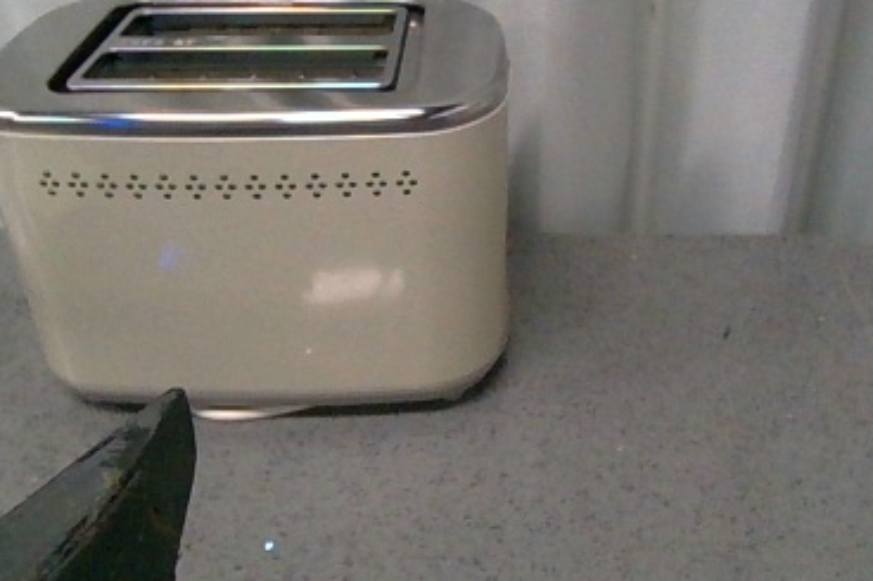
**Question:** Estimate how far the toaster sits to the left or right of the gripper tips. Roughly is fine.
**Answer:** I'd say 11 cm left.

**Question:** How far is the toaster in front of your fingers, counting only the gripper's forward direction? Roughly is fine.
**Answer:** 29 cm along the approach axis.

